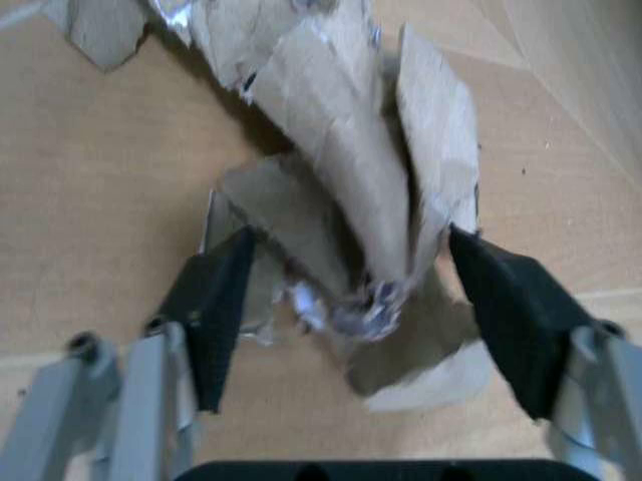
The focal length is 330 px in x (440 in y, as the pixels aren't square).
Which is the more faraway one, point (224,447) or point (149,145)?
Point (149,145)

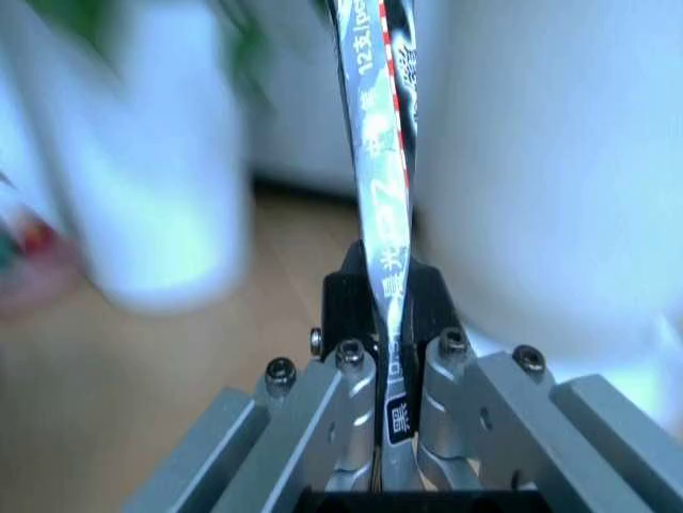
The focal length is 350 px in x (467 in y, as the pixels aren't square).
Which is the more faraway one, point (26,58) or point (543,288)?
Point (26,58)

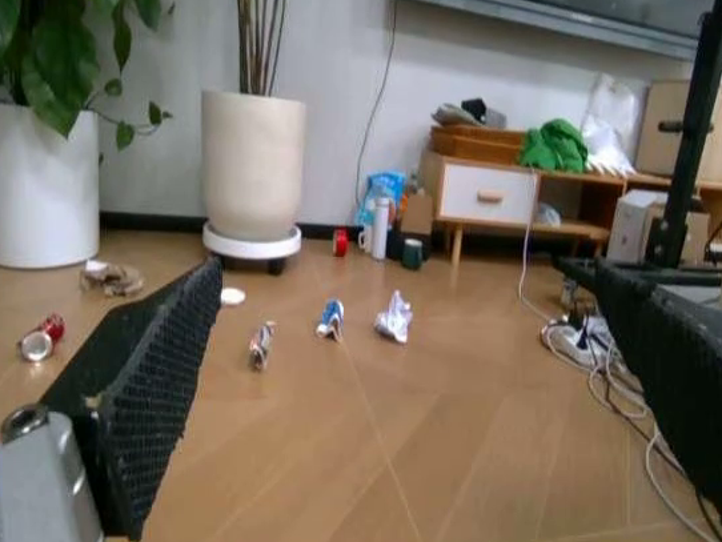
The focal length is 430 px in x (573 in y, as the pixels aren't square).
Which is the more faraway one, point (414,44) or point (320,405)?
Point (414,44)

